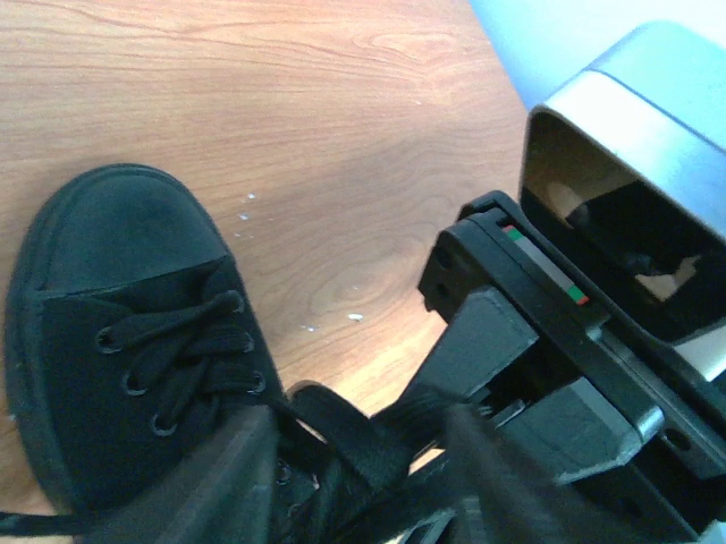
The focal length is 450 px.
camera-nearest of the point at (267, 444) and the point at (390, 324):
The point at (267, 444)
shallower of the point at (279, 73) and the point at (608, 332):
The point at (608, 332)
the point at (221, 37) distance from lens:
28 cm
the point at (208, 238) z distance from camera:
18 cm
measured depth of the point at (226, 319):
17 cm
